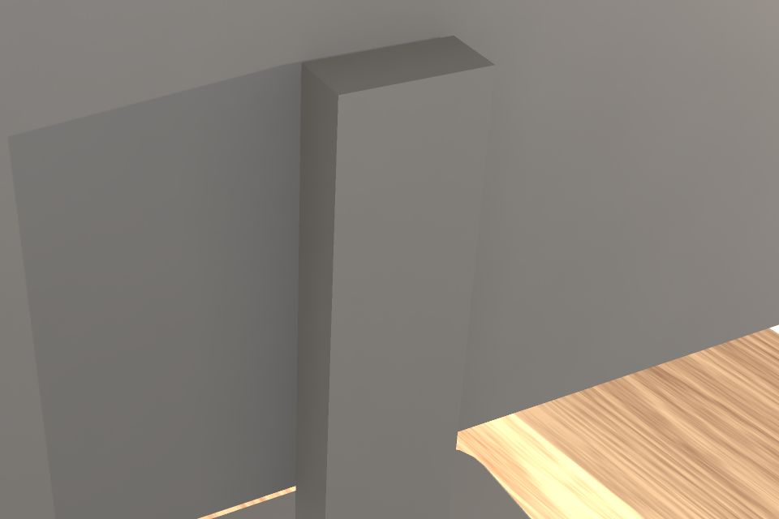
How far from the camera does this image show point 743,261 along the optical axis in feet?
1.84

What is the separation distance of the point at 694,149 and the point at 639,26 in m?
0.07

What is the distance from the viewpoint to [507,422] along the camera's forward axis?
2.267 feet

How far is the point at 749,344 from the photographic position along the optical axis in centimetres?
76.3

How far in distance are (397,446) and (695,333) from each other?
0.17 meters

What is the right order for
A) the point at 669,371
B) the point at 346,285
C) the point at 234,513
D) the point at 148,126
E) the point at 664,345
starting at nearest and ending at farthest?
the point at 148,126, the point at 346,285, the point at 664,345, the point at 234,513, the point at 669,371

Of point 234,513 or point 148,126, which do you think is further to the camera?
point 234,513

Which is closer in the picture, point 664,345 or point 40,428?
point 40,428

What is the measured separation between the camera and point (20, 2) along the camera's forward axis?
344 millimetres

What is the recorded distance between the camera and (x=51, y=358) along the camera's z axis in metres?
0.41

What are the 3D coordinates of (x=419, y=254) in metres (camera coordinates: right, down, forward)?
(0.010, -0.002, 0.427)

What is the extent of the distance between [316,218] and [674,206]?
175mm

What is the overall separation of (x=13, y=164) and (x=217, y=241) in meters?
0.07

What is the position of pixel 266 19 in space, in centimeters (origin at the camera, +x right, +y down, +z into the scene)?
(-3.7, -7.2, 38.4)

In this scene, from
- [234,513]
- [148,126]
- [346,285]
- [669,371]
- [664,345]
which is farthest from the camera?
[669,371]

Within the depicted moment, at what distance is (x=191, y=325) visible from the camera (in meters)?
0.43

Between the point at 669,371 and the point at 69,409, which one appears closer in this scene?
the point at 69,409

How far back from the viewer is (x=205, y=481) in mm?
468

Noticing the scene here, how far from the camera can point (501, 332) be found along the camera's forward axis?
50.7cm

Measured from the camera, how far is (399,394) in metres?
0.46

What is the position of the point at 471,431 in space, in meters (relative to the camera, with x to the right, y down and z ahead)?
(0.044, 0.092, 0.683)

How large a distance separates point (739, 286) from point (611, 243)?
0.09 meters

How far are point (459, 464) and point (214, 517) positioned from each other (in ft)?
0.41
